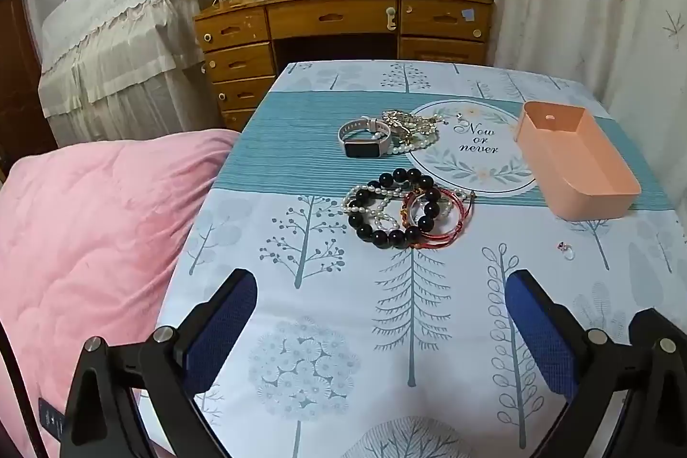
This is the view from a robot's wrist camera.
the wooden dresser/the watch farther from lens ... the wooden dresser
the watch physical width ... 6.9 centimetres
